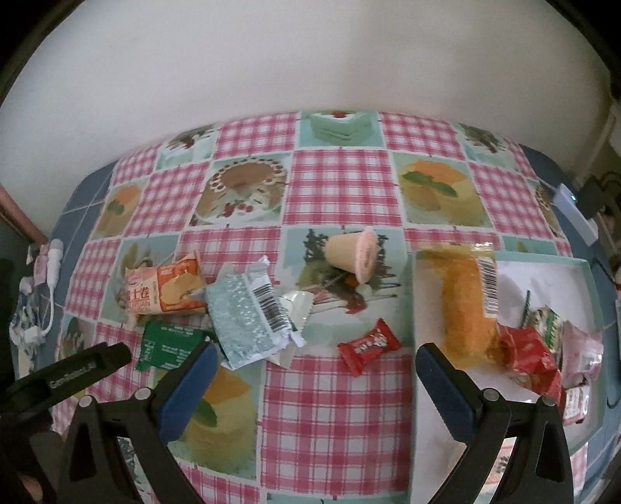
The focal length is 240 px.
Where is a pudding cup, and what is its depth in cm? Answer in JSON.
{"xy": [355, 256], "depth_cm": 17.8}
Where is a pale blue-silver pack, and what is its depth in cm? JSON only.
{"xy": [248, 318], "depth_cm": 15.6}
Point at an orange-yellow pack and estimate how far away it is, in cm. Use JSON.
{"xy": [466, 306], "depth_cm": 14.3}
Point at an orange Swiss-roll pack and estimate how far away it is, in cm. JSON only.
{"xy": [161, 291], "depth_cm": 18.4}
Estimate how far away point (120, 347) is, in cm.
13.7
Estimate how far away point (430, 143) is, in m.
0.28
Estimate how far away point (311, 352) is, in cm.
18.5
